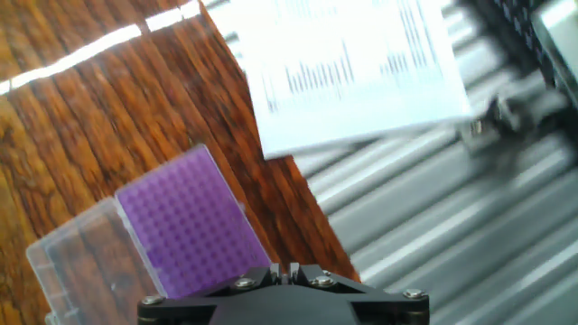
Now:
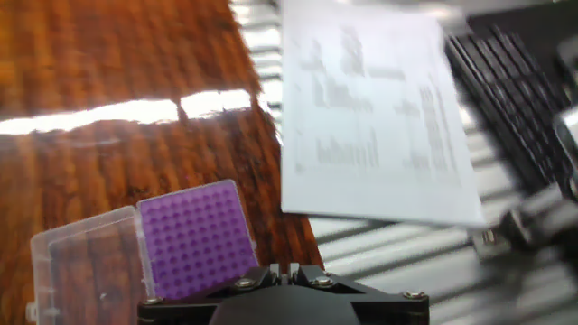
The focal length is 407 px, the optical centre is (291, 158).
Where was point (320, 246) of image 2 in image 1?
[309, 181]
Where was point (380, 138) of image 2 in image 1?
[351, 46]
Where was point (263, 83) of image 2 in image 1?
[209, 9]
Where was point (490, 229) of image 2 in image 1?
[478, 119]
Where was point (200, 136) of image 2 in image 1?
[159, 94]
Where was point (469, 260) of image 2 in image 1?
[459, 156]
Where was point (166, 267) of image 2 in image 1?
[162, 252]
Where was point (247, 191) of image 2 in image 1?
[224, 144]
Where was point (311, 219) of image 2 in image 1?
[295, 157]
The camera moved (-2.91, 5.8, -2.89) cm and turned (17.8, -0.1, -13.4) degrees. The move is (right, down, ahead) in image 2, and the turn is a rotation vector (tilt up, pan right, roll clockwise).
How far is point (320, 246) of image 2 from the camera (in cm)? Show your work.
Same point in image 1: (309, 181)
Lens distortion: small
With the camera's turn undone = (309, 181) rotated by (-17.8, 0.1, 13.4) degrees = (289, 317)
Disparity in y = 317 - 246 = 71 px
Pixels from centre = 317 - 158 = 159 px
Depth = (focal length * move down - pixels from centre * move ahead) / disparity = (407 * 5.8 - 159 * (-2.89)) / 71 = (2360.6 - (-459.51)) / 71 = 2820.11 / 71 = 39.7 cm
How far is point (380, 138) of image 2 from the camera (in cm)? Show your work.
Same point in image 1: (351, 46)
Lens distortion: small
With the camera's turn undone = (351, 46) rotated by (-17.8, 0.1, 13.4) degrees = (359, 190)
Disparity in y = 190 - 138 = 52 px
Pixels from centre = 190 - 158 = 32 px
Depth = (focal length * move down - pixels from centre * move ahead) / disparity = (407 * 5.8 - 32 * (-2.89)) / 52 = (2360.6 - (-92.48)) / 52 = 2453.08 / 52 = 47.2 cm
